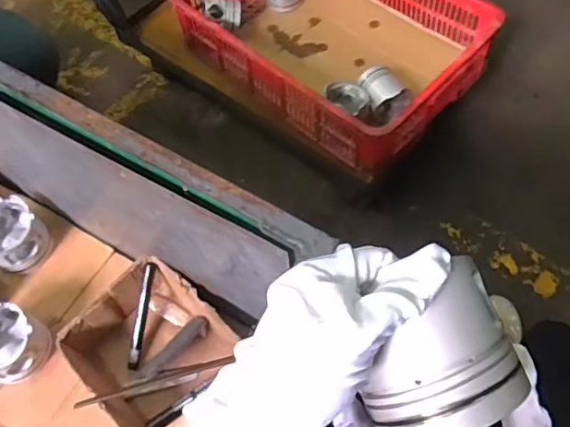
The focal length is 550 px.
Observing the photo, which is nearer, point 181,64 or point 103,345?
point 103,345

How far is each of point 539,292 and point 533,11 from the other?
847 millimetres

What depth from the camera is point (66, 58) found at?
1.485m

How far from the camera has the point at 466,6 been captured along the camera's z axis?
3.616 feet

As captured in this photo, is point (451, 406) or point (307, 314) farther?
point (451, 406)

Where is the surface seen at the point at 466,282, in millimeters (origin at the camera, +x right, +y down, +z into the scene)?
(98, 37, 294)

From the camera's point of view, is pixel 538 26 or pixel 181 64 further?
pixel 538 26

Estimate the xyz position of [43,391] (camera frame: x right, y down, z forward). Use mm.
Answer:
(-333, 247, 790)

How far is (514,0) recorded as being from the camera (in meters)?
1.533

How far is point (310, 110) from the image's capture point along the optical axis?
1.071 m

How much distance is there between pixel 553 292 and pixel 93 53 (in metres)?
1.272

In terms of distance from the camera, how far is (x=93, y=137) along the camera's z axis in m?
0.531

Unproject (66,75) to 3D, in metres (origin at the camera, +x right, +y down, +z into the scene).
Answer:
(-0.546, -0.349, 1.393)

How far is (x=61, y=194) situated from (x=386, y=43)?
783 millimetres

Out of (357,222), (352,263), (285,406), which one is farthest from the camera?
(357,222)

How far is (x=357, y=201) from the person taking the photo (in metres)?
1.182

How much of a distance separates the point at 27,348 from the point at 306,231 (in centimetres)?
47.4

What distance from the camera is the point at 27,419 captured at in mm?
781

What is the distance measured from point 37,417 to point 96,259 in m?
0.239

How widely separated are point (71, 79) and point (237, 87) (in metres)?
0.461

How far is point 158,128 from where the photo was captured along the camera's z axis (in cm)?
127.3

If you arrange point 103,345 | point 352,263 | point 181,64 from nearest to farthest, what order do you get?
point 352,263
point 103,345
point 181,64

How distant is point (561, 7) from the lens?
147.6 cm
